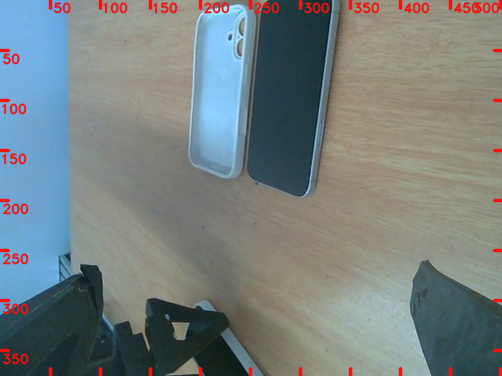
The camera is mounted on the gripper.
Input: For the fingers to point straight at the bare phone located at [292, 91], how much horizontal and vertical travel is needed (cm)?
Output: 2.7 cm right and 1.4 cm up
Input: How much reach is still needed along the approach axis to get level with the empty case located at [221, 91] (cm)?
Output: About 25.1 cm
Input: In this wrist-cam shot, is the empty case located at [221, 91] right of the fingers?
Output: No
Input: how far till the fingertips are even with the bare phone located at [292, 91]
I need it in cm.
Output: About 18.5 cm
